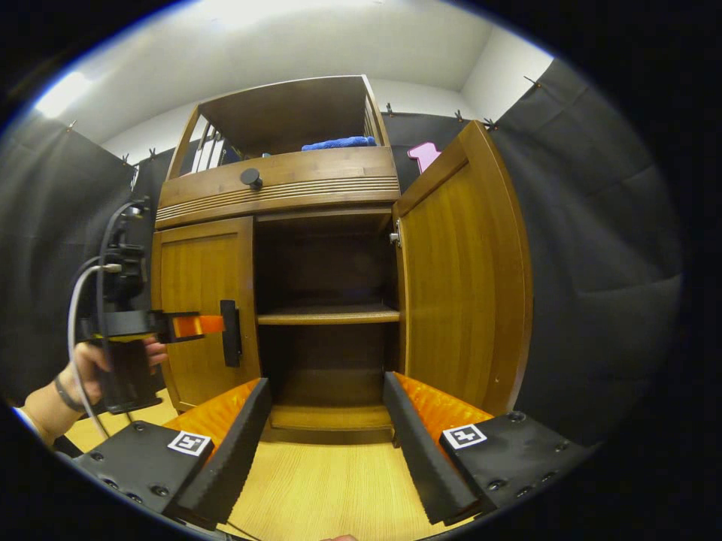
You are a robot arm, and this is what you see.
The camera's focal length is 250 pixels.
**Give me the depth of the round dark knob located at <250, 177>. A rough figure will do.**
Approximately 16 inches

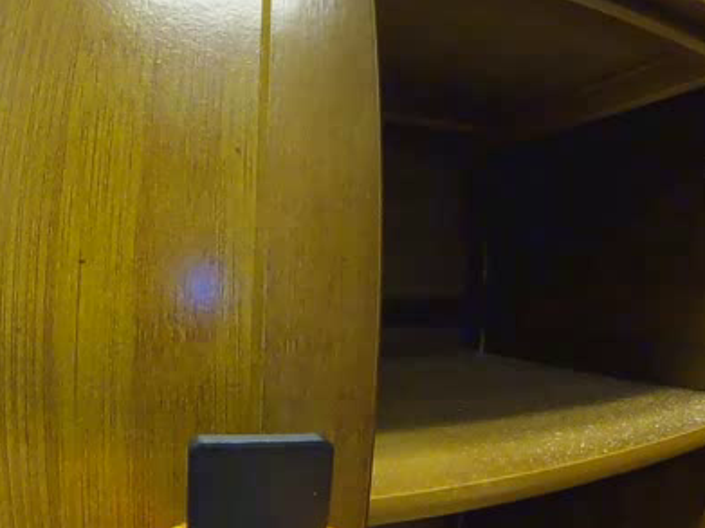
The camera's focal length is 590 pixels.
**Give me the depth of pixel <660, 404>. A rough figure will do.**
Approximately 11 inches

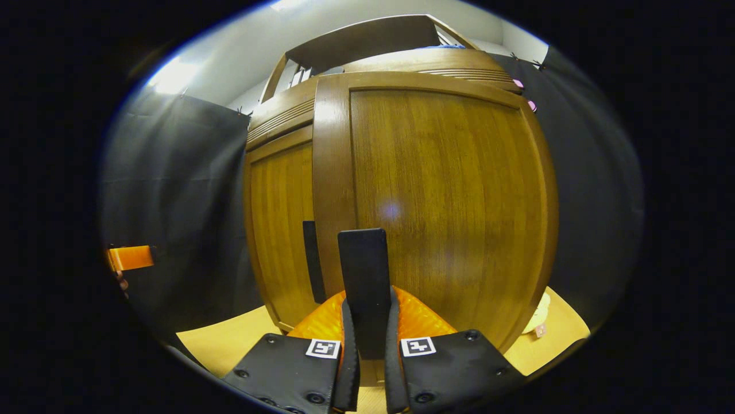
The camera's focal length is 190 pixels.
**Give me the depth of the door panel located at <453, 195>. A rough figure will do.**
Approximately 5 inches

